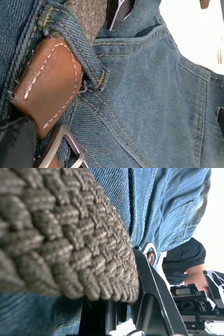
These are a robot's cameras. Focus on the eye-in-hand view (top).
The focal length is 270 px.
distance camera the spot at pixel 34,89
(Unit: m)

Approximately 0.09 meters

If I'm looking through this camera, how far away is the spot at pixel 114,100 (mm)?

Approximately 159 millimeters

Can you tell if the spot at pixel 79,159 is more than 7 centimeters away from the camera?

Yes

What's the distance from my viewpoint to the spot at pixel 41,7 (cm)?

Approximately 11 centimeters

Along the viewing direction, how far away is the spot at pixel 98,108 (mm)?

Approximately 147 millimeters

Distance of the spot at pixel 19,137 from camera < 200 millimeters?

Yes

